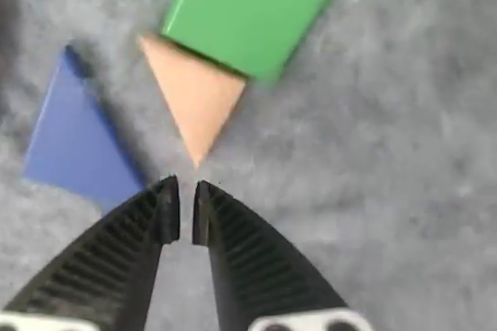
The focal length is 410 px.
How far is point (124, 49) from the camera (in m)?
0.125
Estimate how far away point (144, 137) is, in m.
0.140
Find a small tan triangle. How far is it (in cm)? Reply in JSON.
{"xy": [202, 92], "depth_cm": 12.1}
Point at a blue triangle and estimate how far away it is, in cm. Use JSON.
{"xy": [74, 153], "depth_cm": 13.3}
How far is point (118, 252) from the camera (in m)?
0.093
